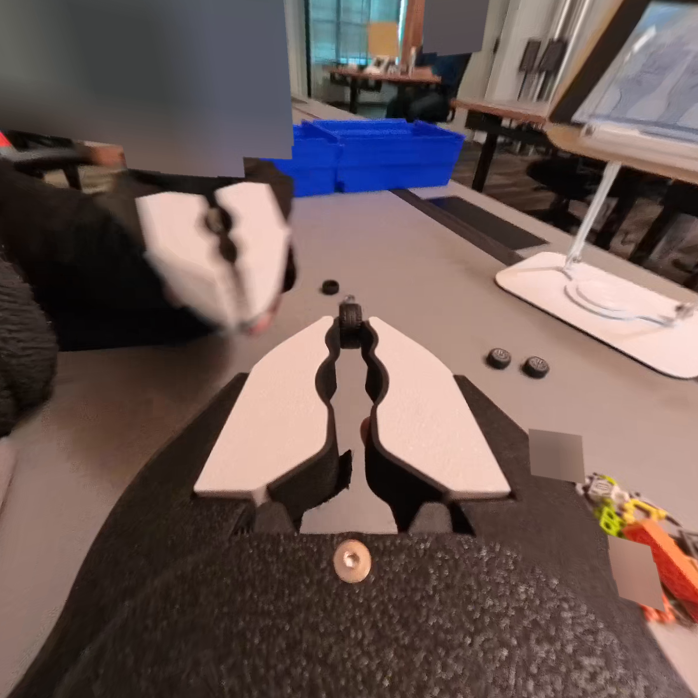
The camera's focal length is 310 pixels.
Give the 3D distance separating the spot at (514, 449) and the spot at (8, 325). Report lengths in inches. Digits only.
11.2
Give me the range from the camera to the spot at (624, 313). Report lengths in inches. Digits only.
14.3
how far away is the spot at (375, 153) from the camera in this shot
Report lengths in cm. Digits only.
60.9
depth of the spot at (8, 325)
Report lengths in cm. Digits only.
19.9
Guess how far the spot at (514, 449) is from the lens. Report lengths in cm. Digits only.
7.2
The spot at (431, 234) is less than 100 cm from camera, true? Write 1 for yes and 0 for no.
1
